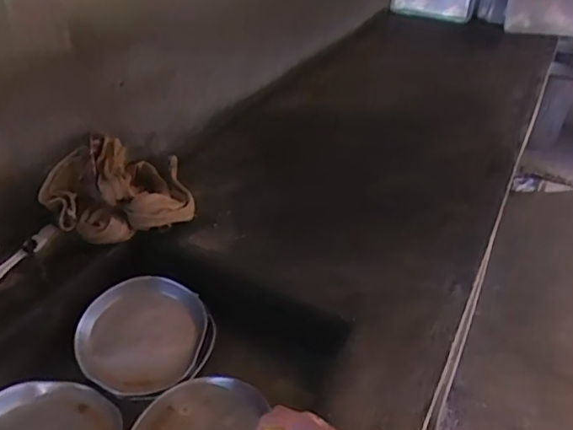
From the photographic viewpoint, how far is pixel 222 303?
90.9cm

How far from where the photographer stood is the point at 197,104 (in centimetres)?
129.5

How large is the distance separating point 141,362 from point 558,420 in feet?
4.197

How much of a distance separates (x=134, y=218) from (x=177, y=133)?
1.168 ft

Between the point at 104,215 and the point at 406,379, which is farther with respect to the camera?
the point at 104,215

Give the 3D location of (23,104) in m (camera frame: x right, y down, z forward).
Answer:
(-0.410, -0.173, 0.859)

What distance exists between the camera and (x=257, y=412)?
72.0cm

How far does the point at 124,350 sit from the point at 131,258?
0.514ft

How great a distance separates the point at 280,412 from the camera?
50.2 cm

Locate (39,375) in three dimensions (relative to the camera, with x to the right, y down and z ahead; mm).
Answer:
(-362, 235, 806)

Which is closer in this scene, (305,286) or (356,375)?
(356,375)

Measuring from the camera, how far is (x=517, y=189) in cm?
262.6

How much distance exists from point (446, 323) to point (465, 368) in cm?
98.3

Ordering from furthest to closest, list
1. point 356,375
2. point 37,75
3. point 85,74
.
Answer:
point 85,74 > point 37,75 > point 356,375

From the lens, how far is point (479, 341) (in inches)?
70.63

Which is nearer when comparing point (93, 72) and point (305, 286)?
point (305, 286)

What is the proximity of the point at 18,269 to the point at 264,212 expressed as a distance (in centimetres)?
57.1

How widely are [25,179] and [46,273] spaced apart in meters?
0.167

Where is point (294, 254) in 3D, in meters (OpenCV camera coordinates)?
(0.014, 0.067, 0.938)

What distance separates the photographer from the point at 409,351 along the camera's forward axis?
790mm

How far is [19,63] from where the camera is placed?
2.732 feet

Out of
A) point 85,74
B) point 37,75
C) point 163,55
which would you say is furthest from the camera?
point 163,55

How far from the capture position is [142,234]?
95.3 cm
